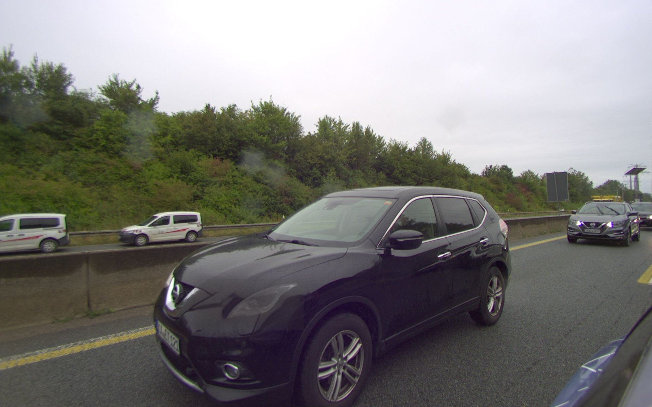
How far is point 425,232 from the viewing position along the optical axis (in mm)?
3697

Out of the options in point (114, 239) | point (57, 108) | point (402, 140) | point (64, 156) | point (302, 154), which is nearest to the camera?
point (114, 239)

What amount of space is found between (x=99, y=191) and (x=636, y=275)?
98.7 feet

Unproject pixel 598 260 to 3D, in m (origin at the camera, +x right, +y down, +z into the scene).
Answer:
(7.01, 1.50, 8.55)

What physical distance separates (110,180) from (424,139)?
47919 mm

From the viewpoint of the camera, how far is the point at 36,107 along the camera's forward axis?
2759cm

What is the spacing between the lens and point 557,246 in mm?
11457

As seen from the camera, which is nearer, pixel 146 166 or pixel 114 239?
pixel 114 239

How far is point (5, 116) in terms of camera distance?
28099 millimetres

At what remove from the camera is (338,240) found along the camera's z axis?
14.9 feet

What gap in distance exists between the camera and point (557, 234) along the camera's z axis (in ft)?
51.8

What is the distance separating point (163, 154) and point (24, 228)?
1626 centimetres

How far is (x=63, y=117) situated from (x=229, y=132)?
46.1ft

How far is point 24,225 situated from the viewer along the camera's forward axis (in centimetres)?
1538

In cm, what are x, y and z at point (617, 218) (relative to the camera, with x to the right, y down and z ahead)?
(1030, 62, 1175)

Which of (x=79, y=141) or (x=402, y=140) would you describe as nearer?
(x=79, y=141)

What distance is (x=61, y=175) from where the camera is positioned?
80.9 ft

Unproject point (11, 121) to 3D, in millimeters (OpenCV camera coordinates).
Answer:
(-23241, -5647, 25217)

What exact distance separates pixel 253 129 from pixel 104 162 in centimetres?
1462

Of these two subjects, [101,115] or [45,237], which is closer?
[45,237]

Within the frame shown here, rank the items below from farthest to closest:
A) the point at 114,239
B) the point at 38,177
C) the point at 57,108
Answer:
the point at 57,108
the point at 38,177
the point at 114,239

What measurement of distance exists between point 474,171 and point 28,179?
76.9 metres

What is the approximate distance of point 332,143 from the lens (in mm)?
45312
